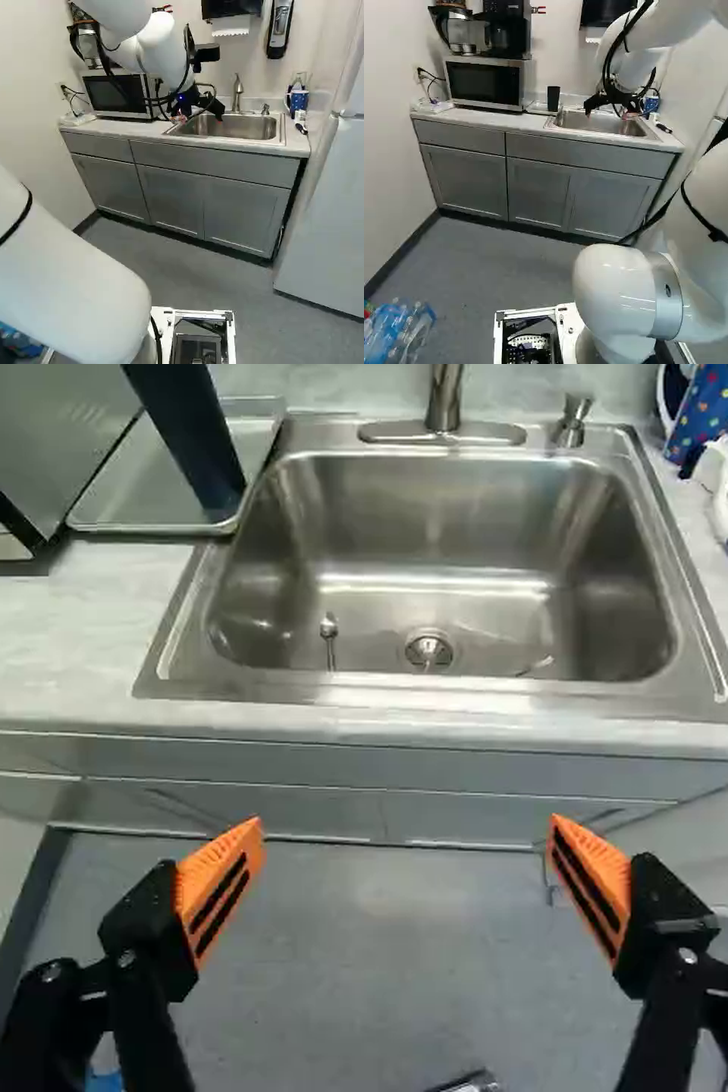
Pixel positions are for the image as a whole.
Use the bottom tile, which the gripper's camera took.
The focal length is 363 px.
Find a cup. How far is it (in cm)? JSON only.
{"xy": [188, 437], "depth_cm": 42.1}
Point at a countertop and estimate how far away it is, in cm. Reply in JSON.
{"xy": [26, 655], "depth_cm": 40.4}
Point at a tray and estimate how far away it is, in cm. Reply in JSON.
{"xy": [132, 504], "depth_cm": 47.9}
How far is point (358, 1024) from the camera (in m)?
0.982
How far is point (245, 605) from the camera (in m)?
0.481
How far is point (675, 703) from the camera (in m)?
0.365
